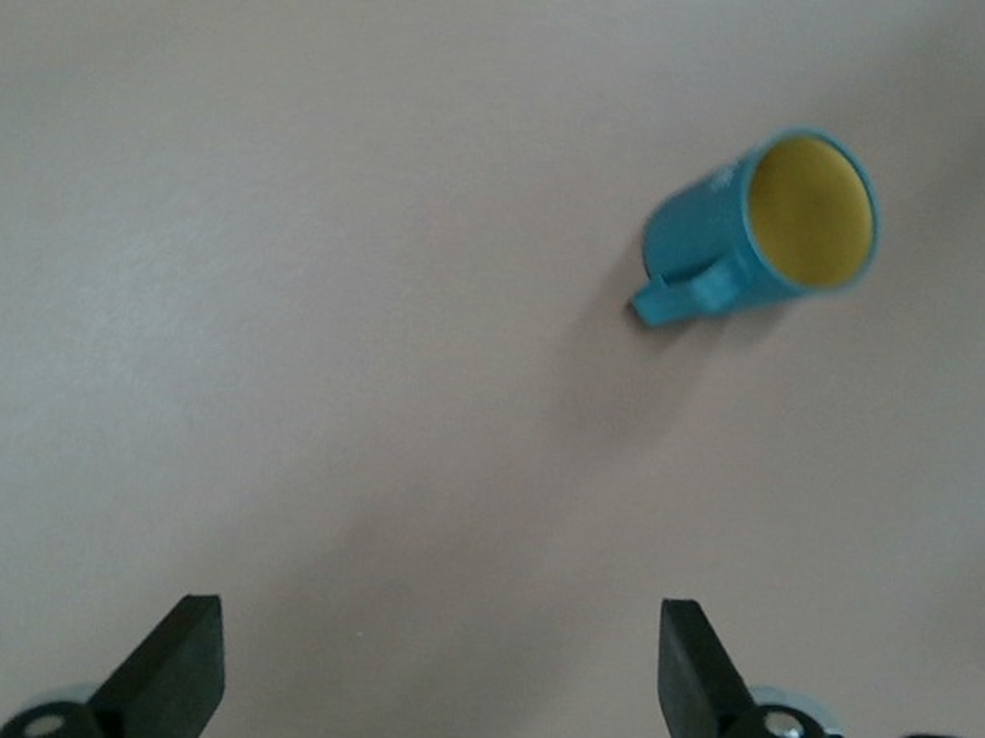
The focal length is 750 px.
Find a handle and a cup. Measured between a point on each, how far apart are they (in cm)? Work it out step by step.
Handle: pixel (665, 301), depth ≈ 37.4 cm
Cup: pixel (780, 225), depth ≈ 39.4 cm
Offset in the image plane ≈ 7.8 cm
Depth offset = 39.4 - 37.4 = 2.0 cm
Distance = √(offset in the image plane² + depth offset²) = √(7.8² + 2.0²) = 8.1 cm
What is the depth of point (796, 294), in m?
0.349
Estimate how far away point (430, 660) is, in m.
0.357
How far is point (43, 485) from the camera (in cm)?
31.2
